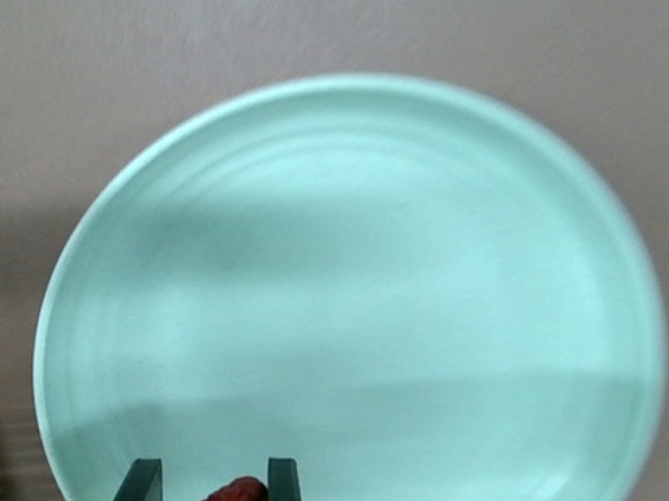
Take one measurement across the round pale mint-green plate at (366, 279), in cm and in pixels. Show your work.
Physical span: about 19.2 cm
Edges: (59, 261), (663, 375)
Span in the image = sqrt((663 - 59)^2 + (375 - 261)^2) = 615 px
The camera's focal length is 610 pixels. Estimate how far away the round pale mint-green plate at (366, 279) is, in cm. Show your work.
Distance from the camera = focal length * physical span / span in the image = 610 * 19.2 / 615 = 19.0 cm
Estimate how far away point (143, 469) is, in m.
0.153
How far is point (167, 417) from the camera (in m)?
0.214
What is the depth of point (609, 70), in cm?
19.1
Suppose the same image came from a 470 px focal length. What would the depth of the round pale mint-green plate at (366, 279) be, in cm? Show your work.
Distance from the camera = focal length * physical span / span in the image = 470 * 19.2 / 615 = 14.7 cm
